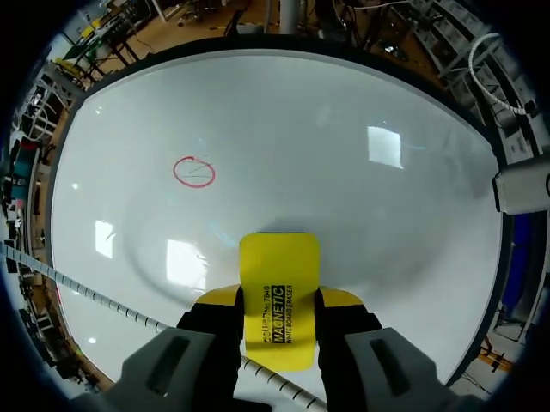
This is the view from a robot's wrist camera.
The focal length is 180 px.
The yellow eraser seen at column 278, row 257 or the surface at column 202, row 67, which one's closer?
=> the yellow eraser seen at column 278, row 257
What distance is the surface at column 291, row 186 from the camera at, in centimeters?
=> 13.4 cm
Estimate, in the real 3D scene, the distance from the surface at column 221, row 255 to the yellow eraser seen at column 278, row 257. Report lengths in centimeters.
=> 5.6 cm
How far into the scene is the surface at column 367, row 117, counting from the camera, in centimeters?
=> 13.9 cm
